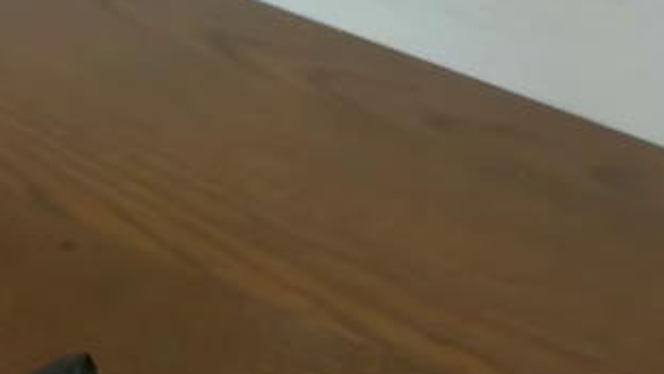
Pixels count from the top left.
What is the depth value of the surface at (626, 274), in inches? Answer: 16.0 inches.
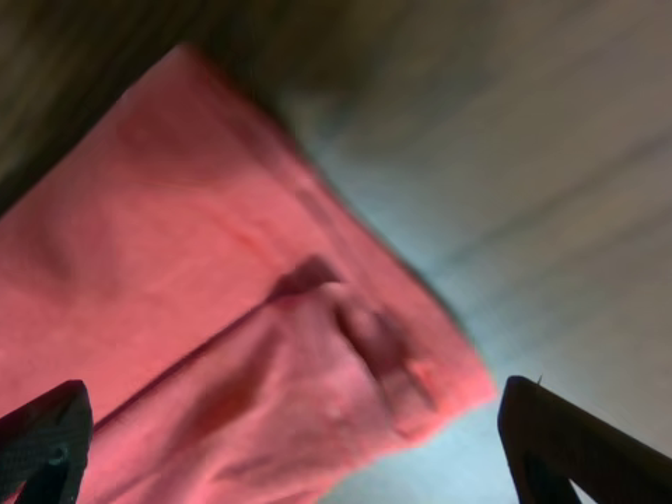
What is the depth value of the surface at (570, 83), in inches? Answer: 5.2 inches.
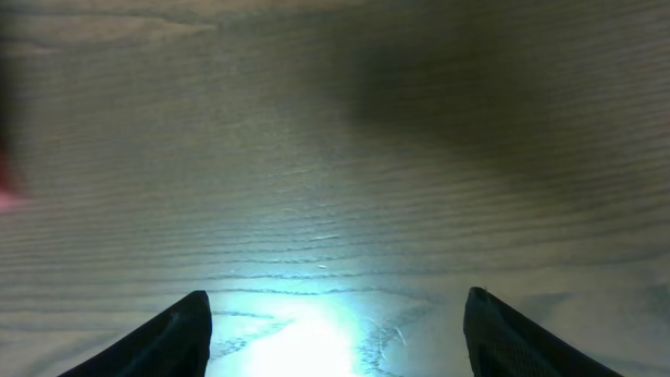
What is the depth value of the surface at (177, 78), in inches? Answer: 8.3 inches.
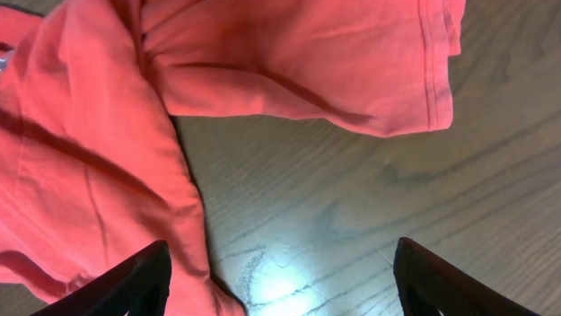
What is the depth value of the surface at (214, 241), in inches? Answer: 10.0 inches.
